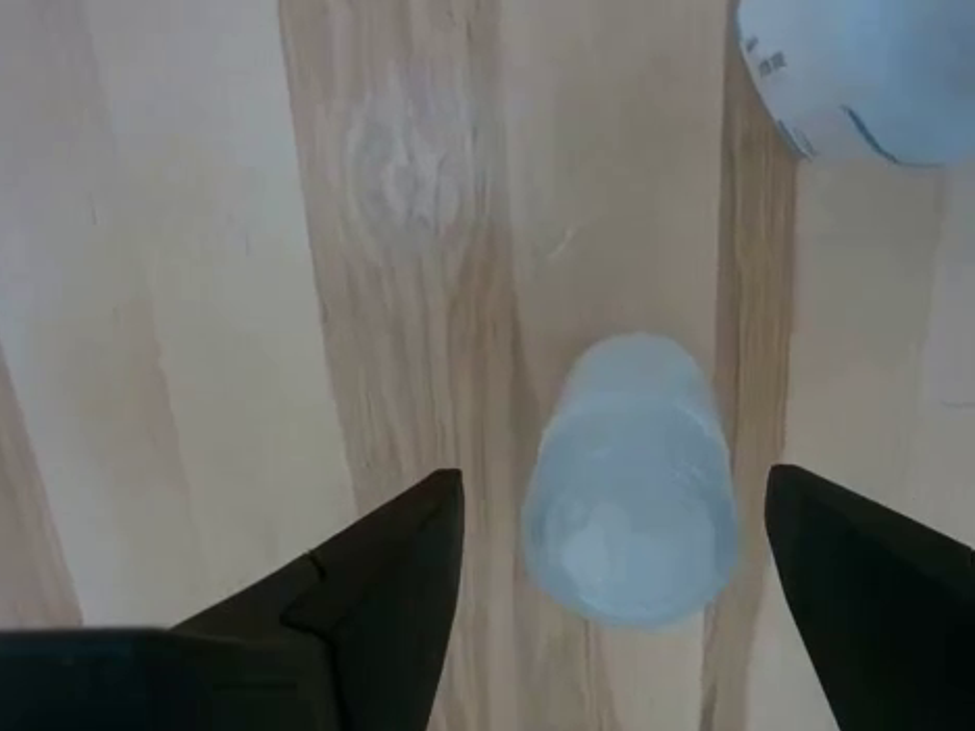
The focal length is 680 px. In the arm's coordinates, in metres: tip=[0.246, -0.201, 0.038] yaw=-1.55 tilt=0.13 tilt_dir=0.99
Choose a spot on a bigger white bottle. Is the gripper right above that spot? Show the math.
Bigger white bottle: pixel (909, 82)
Spot straight below the gripper: (614, 499)
Offset right in the image ≈ 0.030 m
Offset up in the image ≈ 0.059 m
Image right, in the arm's axes = (cos(yaw), sin(yaw)) = (cos(-1.55), sin(-1.55)) = (0.021, -1.000)
Image up, in the arm's axes = (-sin(yaw), cos(yaw)) = (1.000, 0.021)
Move = offset right · image right + offset up · image up = 0.030 · (0.021, -1.000) + 0.059 · (1.000, 0.021) = (0.060, -0.029) m
Goal = tip + move = (0.246, -0.201) + (0.060, -0.029) = (0.306, -0.230) m
Distance to move = √(0.060² + (-0.029)²) = 0.067 m
Lined up (within 0.02 m)? 0.067 ≥ 0.02, so no
